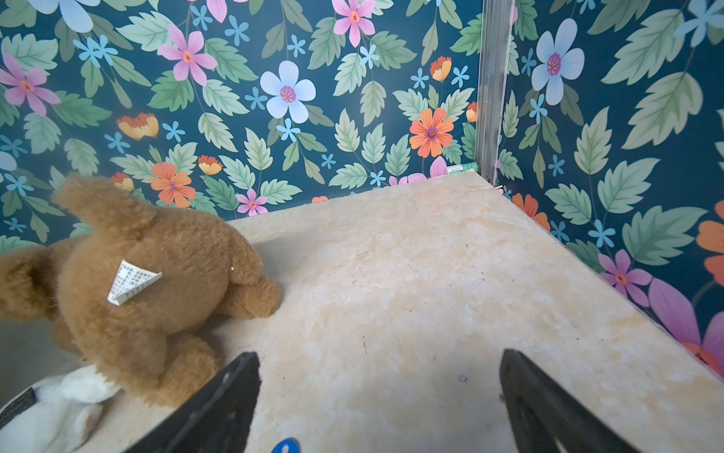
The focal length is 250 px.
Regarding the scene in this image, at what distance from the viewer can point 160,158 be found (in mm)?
461

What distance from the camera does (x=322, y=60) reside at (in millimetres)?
407

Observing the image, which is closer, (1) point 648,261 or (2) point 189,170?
(1) point 648,261

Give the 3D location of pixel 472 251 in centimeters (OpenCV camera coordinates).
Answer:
(12.7, 3.7, 32.4)

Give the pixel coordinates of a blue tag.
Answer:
(286,447)

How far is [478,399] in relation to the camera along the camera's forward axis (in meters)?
0.19

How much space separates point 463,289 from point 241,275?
9.09 inches

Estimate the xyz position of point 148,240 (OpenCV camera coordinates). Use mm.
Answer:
(-166, 13, 186)

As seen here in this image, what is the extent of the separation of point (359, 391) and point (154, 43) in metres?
0.53

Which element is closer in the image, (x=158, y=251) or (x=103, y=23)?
(x=158, y=251)

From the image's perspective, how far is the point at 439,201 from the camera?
0.44 m

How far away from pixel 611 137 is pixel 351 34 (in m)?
0.37

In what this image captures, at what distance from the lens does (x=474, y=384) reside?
20.1cm

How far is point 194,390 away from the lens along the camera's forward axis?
0.690 feet

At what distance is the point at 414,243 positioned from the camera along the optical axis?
352 millimetres

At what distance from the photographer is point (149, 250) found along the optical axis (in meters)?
0.18

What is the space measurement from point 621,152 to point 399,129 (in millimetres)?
304

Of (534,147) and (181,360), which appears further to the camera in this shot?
(534,147)
